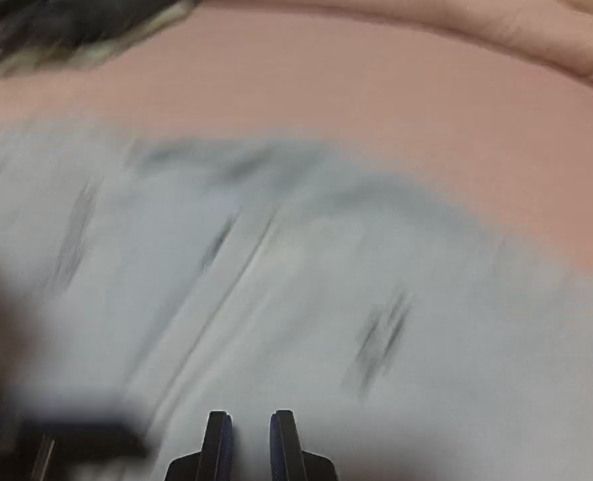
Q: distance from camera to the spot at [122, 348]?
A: The spot at [122, 348] sits about 15.0 cm away.
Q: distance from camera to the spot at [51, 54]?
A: The spot at [51, 54] sits about 37.2 cm away.
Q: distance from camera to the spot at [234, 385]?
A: The spot at [234, 385] sits about 14.1 cm away.
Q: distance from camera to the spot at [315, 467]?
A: The spot at [315, 467] sits about 9.2 cm away.
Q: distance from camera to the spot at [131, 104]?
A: The spot at [131, 104] sits about 30.0 cm away.
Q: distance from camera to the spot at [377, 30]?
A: The spot at [377, 30] sits about 42.2 cm away.
